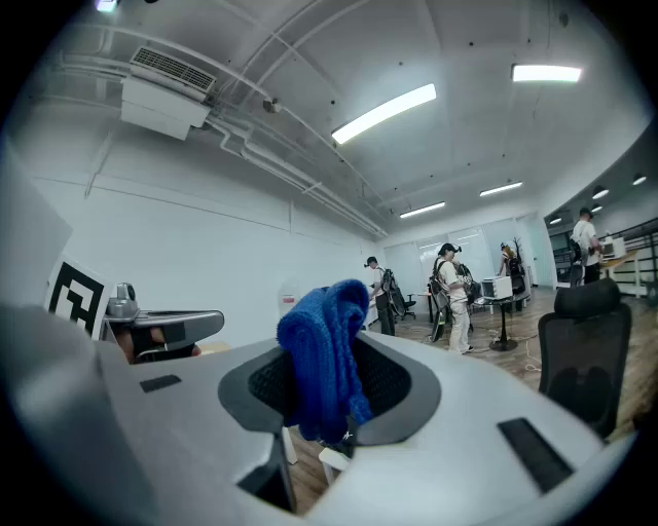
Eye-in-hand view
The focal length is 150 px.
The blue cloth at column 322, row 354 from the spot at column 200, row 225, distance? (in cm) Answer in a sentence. The vector from the blue cloth at column 322, row 354 to the spot at column 200, row 225 has a length of 206.7 centimeters.
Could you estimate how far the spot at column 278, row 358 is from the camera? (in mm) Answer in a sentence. The depth of the spot at column 278, row 358 is 70 millimeters.
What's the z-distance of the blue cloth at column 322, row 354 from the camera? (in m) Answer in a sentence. Relative to the camera, the blue cloth at column 322, row 354 sits at a depth of 0.071 meters.
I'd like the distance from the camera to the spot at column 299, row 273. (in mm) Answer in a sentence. Measured from the camera, the spot at column 299, row 273 is 2435 millimeters away.
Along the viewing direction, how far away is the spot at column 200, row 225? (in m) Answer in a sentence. From the lens, the spot at column 200, row 225 is about 1.459 meters away.
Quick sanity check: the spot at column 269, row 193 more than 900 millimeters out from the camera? Yes
